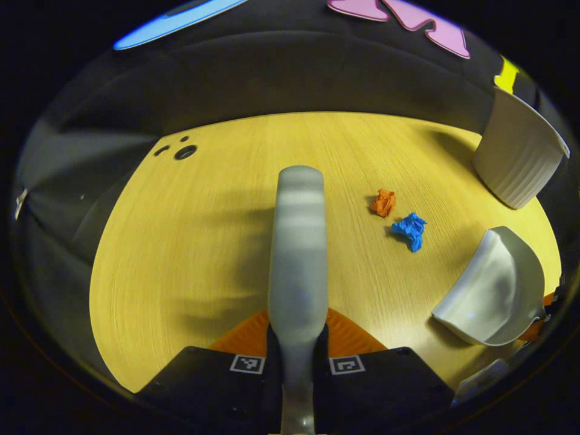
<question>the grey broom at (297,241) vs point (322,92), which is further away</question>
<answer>Point (322,92) is further away.</answer>
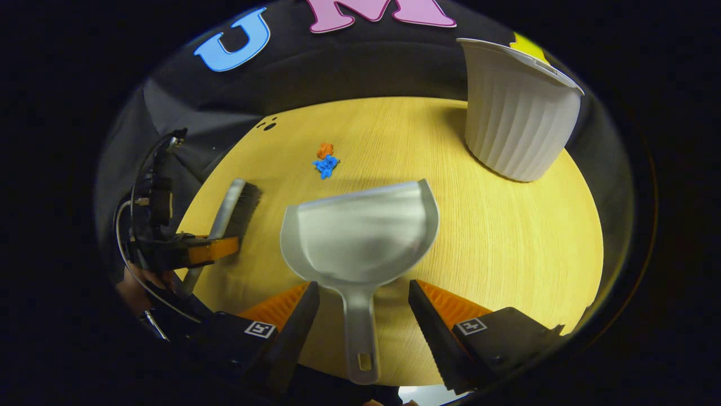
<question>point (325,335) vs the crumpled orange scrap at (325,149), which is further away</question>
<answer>The crumpled orange scrap at (325,149) is further away.</answer>
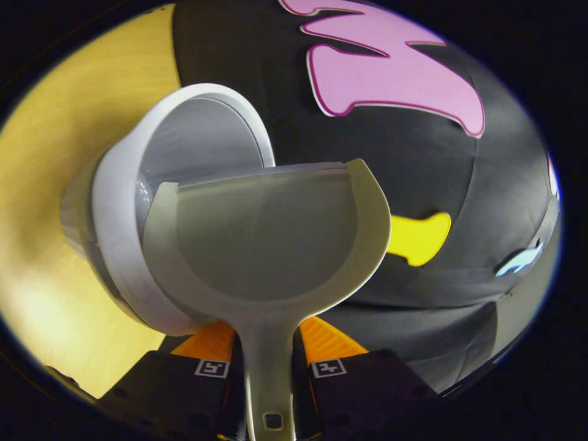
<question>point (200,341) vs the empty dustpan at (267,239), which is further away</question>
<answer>The empty dustpan at (267,239) is further away.</answer>
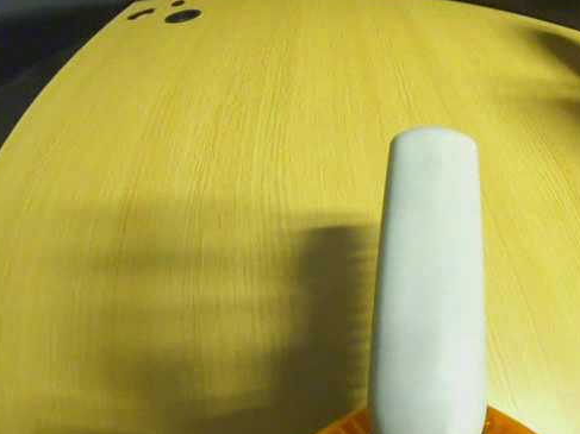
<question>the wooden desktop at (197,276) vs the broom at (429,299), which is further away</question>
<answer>The wooden desktop is further away.</answer>
